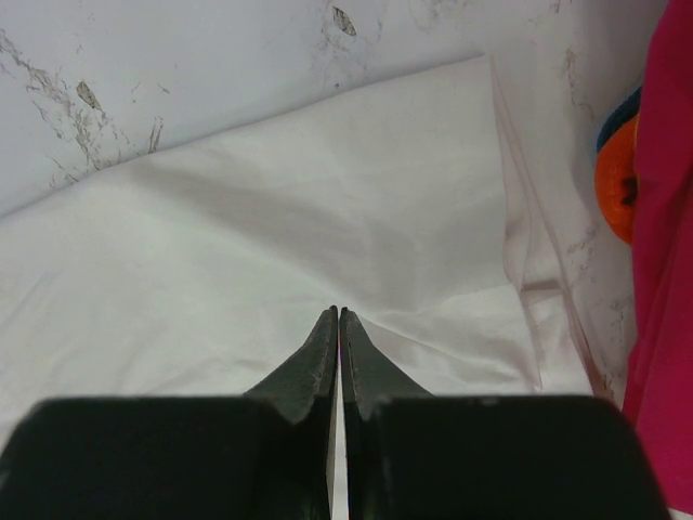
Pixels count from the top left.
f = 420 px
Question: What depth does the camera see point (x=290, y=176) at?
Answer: Approx. 19.6 centimetres

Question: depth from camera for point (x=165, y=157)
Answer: Approx. 20.3 centimetres

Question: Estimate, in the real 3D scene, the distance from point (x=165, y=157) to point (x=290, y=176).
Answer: Approx. 6.3 centimetres

